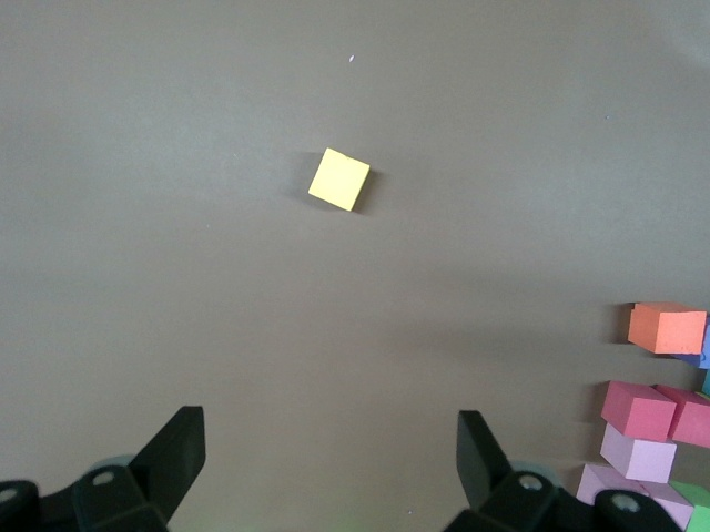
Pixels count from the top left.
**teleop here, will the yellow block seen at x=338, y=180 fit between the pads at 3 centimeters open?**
No.

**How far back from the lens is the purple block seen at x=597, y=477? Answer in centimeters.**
Around 64.4 centimeters.

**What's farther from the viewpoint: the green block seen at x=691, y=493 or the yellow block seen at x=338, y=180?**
The green block.

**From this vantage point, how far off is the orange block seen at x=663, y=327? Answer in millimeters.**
Around 569 millimeters.

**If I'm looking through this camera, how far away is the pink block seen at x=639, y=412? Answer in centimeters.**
Around 59.3 centimeters.

